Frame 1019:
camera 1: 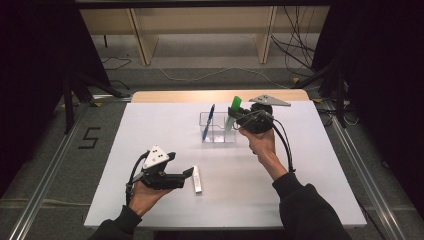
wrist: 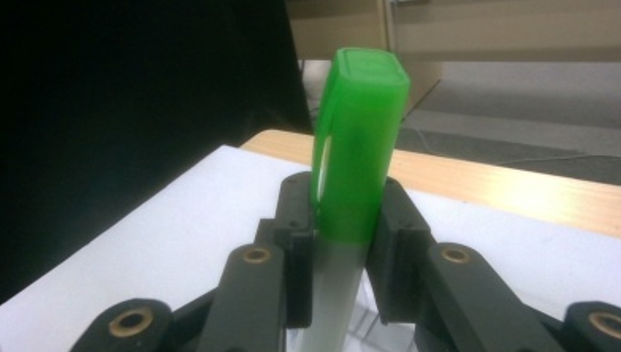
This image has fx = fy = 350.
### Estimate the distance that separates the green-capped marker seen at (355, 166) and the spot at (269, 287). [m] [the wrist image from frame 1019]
0.032m.

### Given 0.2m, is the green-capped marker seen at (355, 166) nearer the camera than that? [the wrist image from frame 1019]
Yep.

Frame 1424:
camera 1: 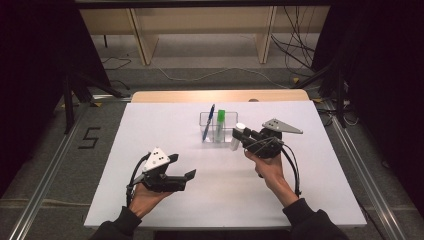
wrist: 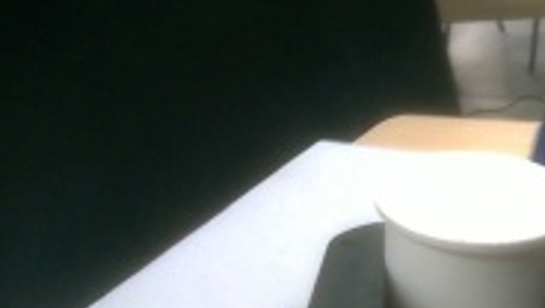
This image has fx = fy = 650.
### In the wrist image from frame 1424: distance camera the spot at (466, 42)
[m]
2.811m.

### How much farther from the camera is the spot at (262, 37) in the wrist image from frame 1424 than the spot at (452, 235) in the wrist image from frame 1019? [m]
0.933m.

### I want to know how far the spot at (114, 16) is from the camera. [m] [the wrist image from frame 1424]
1.106m.

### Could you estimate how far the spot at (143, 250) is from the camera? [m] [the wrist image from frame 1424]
1.130m.

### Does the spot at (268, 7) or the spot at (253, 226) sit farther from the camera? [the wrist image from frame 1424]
The spot at (268, 7).

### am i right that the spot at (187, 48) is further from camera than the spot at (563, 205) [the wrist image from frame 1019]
Yep.

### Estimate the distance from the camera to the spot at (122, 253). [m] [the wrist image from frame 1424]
1.112m.

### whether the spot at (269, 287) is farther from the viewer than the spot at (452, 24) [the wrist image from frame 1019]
Nope.

